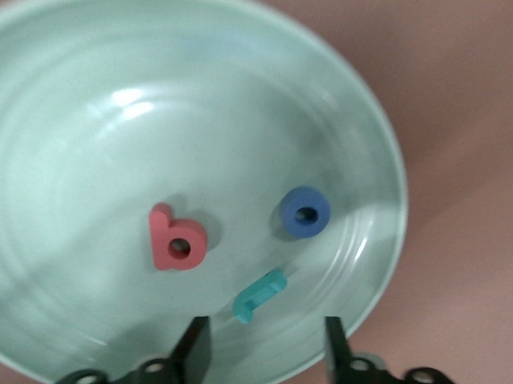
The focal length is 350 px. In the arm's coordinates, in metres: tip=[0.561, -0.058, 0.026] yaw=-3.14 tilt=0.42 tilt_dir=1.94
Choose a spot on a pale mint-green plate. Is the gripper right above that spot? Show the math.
Pale mint-green plate: at (375, 163)
Spot straight below the gripper: (263, 307)
Offset right in the image ≈ 0.051 m
Offset up in the image ≈ 0.078 m
Image right, in the arm's axes = (cos(yaw), sin(yaw)) = (cos(-3.14), sin(-3.14)) = (-1.000, -0.002)
Image up, in the arm's axes = (-sin(yaw), cos(yaw)) = (0.002, -1.000)
Move = offset right × image right + offset up × image up = 0.051 × (-1.000, -0.002) + 0.078 × (0.002, -1.000) = (-0.051, -0.078) m
Target = tip + move = (0.561, -0.058) + (-0.051, -0.078) = (0.510, -0.136) m
Distance to move = √((-0.051)² + (-0.078)²) = 0.093 m
Lined up (within 0.02 m)? 0.093 ≥ 0.02, so no
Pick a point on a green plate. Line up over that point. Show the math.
Green plate: at (54, 100)
Spot straight below the gripper: (263, 307)
Offset right in the image ≈ -0.073 m
Offset up in the image ≈ 0.107 m
Image right, in the arm's axes = (cos(yaw), sin(yaw)) = (cos(-3.14), sin(-3.14)) = (-1.000, -0.002)
Image up, in the arm's axes = (-sin(yaw), cos(yaw)) = (0.002, -1.000)
Move = offset right × image right + offset up × image up = -0.073 × (-1.000, -0.002) + 0.107 × (0.002, -1.000) = (0.073, -0.107) m
Target = tip + move = (0.561, -0.058) + (0.073, -0.107) = (0.634, -0.165) m
Distance to move = √(0.073² + (-0.107)²) = 0.130 m
Already lined up (within 0.02 m)? 0.130 ≥ 0.02, so no
